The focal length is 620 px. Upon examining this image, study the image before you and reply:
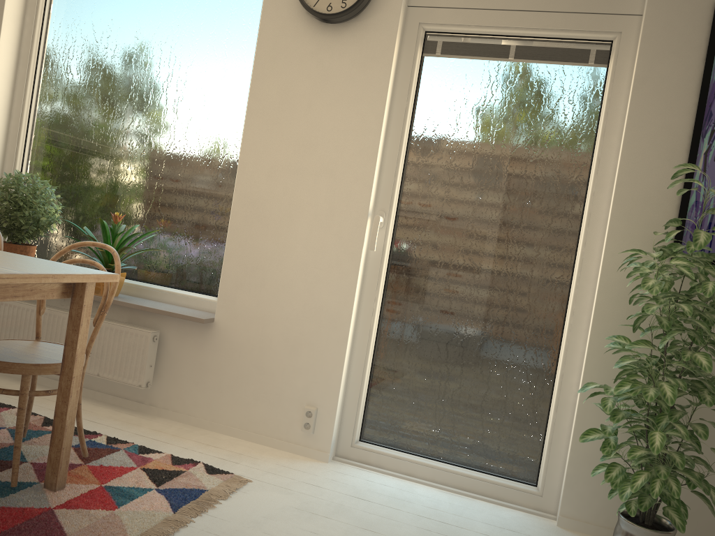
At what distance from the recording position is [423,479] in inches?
107

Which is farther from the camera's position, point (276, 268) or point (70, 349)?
point (276, 268)

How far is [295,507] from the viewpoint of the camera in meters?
2.25

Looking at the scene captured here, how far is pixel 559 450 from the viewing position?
2552mm

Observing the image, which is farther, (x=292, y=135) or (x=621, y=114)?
(x=292, y=135)

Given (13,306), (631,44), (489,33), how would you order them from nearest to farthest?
(631,44), (489,33), (13,306)

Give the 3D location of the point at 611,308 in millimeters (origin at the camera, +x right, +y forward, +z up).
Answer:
(995, 2427, -175)

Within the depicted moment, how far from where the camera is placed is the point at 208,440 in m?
2.81

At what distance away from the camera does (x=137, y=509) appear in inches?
79.8

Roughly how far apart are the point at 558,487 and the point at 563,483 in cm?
6

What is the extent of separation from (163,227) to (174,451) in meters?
1.19

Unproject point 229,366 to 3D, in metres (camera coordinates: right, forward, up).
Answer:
(-0.60, 2.92, -0.48)

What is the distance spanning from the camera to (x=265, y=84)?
9.47 feet

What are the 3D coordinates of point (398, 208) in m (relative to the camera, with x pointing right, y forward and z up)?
(0.19, 2.81, 0.25)

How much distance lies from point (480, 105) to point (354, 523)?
1779mm

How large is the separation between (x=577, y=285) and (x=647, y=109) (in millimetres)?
737

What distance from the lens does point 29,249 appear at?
128 inches

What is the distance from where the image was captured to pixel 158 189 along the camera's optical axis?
10.7ft

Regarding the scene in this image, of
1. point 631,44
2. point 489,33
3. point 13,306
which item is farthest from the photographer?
point 13,306

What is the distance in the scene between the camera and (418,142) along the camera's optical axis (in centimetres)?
279

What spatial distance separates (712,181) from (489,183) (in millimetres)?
842

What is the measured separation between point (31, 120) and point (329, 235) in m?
1.99

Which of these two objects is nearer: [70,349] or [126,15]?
[70,349]
